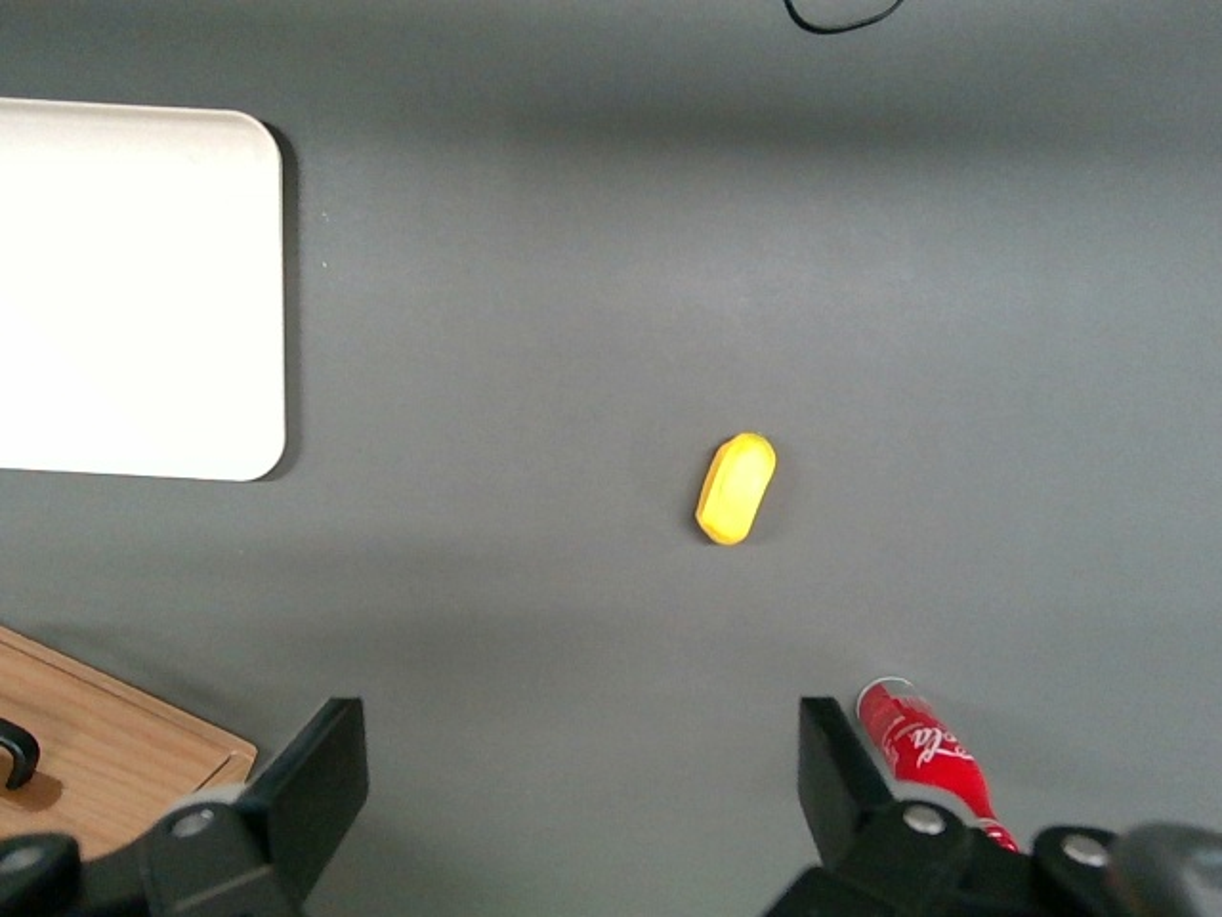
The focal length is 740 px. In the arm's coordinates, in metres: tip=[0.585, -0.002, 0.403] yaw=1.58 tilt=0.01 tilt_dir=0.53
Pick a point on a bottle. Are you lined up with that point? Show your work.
Bottle: pixel (923, 753)
Spot straight below the gripper: (607, 458)
Gap right in the picture: about 0.204 m
Gap up in the picture: about -0.186 m
Picture right, in the arm's axes = (cos(yaw), sin(yaw)) = (cos(1.58), sin(1.58)) = (-0.009, 1.000)
Picture up, in the arm's axes = (-sin(yaw), cos(yaw)) = (-1.000, -0.009)
Move = gap right * picture right + gap up * picture up = 0.204 * (-0.009, 1.000) + (-0.186) * (-1.000, -0.009) = (0.184, 0.206) m
Goal = tip + move = (0.585, -0.002) + (0.184, 0.206) = (0.769, 0.204) m
Distance to move = sqrt(0.184^2 + 0.206^2) = 0.276 m
Lined up (within 0.02 m)? 0.276 >= 0.02, so no
